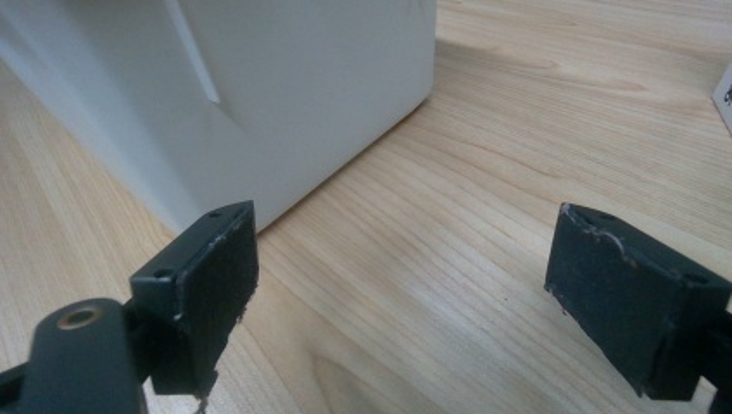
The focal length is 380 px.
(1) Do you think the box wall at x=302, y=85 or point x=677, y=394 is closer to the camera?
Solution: point x=677, y=394
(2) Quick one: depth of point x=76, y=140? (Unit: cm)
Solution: about 23.7cm
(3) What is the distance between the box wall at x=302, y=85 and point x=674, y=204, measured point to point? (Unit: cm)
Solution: about 15.6cm
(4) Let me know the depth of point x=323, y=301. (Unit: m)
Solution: about 0.140m
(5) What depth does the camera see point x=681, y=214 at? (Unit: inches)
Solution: about 5.8in
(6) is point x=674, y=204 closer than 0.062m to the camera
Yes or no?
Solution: no
